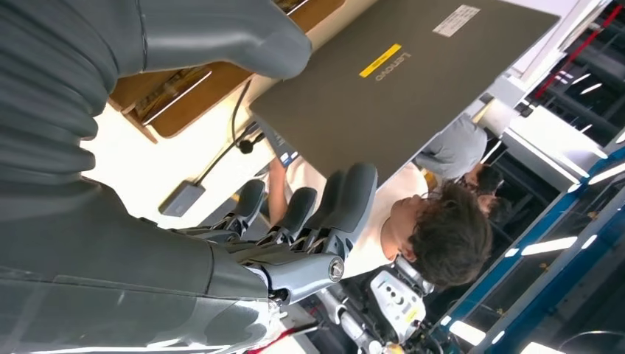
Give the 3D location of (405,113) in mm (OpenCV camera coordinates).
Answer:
(120, -80, 422)

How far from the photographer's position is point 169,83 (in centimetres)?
23.0

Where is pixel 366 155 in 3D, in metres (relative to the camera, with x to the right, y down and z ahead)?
(0.067, -0.025, 0.407)

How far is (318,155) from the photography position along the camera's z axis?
428 millimetres

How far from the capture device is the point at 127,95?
0.227 meters

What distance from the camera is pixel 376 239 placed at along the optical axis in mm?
956

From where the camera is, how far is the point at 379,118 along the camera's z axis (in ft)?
1.409

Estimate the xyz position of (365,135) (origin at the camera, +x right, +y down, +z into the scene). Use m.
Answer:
(0.068, -0.052, 0.422)

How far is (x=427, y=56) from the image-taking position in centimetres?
46.3

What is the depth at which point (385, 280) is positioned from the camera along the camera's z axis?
6.561ft

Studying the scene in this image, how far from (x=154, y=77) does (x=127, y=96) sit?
22mm

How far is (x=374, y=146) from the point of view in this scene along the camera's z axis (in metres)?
0.410

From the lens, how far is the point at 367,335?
6.443 feet
